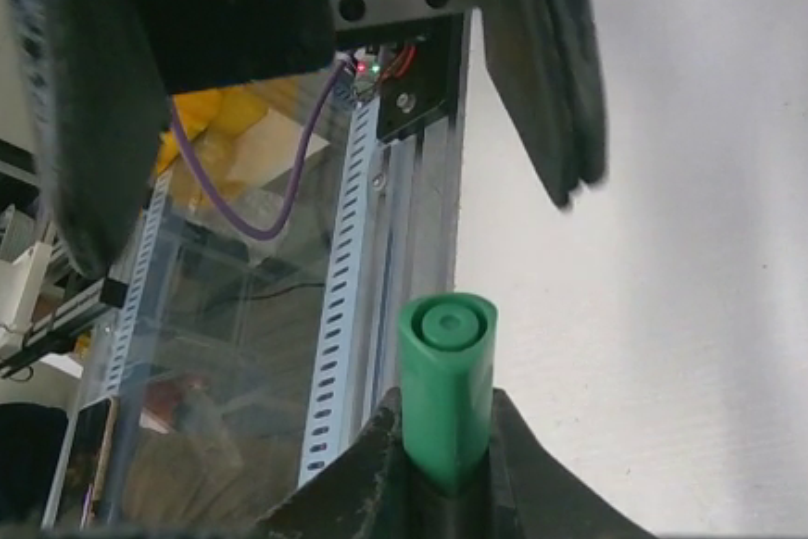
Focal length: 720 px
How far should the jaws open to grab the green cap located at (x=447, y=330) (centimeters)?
about 1.1 centimeters
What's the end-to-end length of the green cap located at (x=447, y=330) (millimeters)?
about 26 millimeters
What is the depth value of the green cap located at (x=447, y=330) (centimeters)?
about 8.6 centimeters
